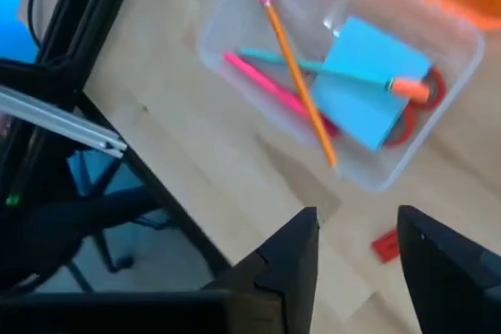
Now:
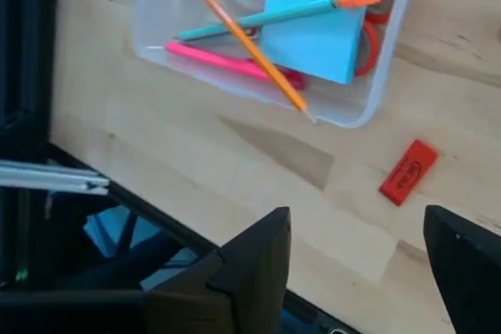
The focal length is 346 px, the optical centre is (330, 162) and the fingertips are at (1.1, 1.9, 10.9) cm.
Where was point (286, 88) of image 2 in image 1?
[323, 136]
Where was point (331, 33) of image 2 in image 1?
[377, 105]
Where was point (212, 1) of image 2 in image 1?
[281, 35]
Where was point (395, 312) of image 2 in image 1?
out of view
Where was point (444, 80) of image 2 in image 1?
[459, 177]
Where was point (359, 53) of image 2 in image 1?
[393, 129]
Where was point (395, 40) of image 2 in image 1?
[430, 131]
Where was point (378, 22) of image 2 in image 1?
[419, 108]
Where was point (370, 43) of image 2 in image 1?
[405, 124]
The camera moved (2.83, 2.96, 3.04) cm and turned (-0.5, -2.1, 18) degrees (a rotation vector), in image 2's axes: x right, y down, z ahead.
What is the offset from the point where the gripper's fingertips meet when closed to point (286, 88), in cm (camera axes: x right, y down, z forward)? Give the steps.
In image 1: (323, 136)
Lens distortion: small
Corrected for the turn = (323, 136) rotated by (0.5, 2.1, -18) degrees = (327, 134)
Shift in y = 134 − 88 = 46 px
Pixels from centre = 134 − 162 = -28 px
Depth = (focal length × move down − pixels from centre × move ahead) / shift = (346 × 2.96 − (-28) × 3.04) / 46 = (1024.16 − (-85.12)) / 46 = 1109.28 / 46 = 24.1 cm
Right of the camera = (x − centre x) × depth / focal length = (286 − 330) × 24.1 / 346 = -3.1 cm
Down from the camera = (y − centre y) × depth / focal length = (88 − 162) × 24.1 / 346 = -5.2 cm
From the fingertips = (right, down, depth) − fingertips = (-3.1, -5.2, 24.1) − (1.1, 1.9, 10.9) = (-4.2, -7.1, 13.2) cm
Between the fingers? no
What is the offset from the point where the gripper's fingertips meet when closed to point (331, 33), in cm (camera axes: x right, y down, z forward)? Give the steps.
In image 1: (377, 105)
Lens distortion: small
Corrected for the turn = (377, 105) rotated by (0.5, 2.1, -18) degrees = (369, 88)
Shift in y = 88 − 33 = 55 px
Pixels from centre = 88 − 162 = -74 px
Depth = (focal length × move down − pixels from centre × move ahead) / shift = (346 × 2.96 − (-74) × 3.04) / 55 = (1024.16 − (-224.96)) / 55 = 1249.12 / 55 = 22.7 cm
Right of the camera = (x − centre x) × depth / focal length = (331 − 330) × 22.7 / 346 = 0.1 cm
Down from the camera = (y − centre y) × depth / focal length = (33 − 162) × 22.7 / 346 = -8.5 cm
From the fingertips = (right, down, depth) − fingertips = (0.1, -8.5, 22.7) − (1.1, 1.9, 10.9) = (-1.0, -10.4, 11.8) cm
Between the fingers? no
